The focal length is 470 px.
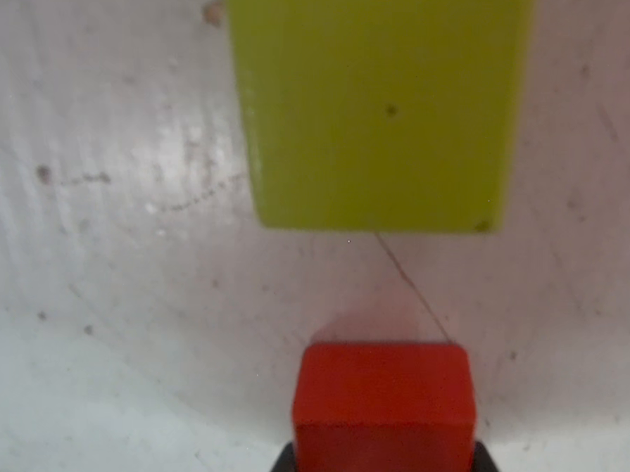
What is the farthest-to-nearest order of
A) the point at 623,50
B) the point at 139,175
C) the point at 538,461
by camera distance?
the point at 538,461
the point at 139,175
the point at 623,50

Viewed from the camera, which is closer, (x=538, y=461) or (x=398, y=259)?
(x=398, y=259)

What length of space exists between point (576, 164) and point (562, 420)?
0.186 ft

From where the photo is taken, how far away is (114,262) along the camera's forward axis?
0.085 metres

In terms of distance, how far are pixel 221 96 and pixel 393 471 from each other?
63mm

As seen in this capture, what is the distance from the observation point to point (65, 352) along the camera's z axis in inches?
3.90

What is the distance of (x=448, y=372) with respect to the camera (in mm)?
82

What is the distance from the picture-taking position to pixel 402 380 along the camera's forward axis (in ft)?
0.266

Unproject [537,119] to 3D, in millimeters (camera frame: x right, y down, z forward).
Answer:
(31, -15, 61)

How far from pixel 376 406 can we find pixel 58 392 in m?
0.066

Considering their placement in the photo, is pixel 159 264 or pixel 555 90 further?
pixel 159 264

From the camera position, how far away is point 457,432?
0.251ft

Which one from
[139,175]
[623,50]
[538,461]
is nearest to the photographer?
[623,50]

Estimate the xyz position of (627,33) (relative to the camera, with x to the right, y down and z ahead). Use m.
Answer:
(0.040, -0.024, 0.053)

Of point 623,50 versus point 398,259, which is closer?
point 623,50

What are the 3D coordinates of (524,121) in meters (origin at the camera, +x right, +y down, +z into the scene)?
(0.029, -0.015, 0.062)

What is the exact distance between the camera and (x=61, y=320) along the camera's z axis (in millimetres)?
94

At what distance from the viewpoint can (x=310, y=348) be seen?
8.9cm

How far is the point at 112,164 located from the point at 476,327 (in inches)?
2.51

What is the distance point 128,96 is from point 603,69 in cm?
6.4

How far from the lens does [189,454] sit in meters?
0.114

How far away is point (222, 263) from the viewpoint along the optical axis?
0.271 ft
